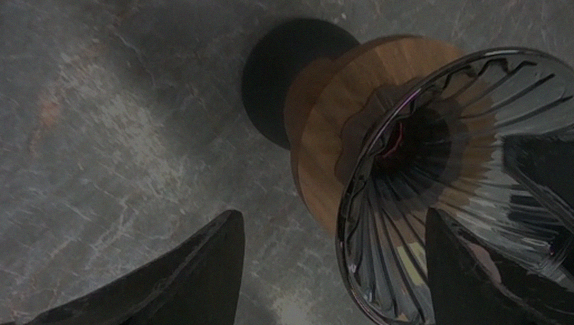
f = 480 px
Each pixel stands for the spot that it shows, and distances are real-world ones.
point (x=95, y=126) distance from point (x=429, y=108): 21 centimetres
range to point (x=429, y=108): 20 centimetres
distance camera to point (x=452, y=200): 22 centimetres
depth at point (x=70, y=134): 31 centimetres
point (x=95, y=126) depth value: 31 centimetres
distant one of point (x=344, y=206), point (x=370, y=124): point (x=370, y=124)
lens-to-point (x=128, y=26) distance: 30 centimetres
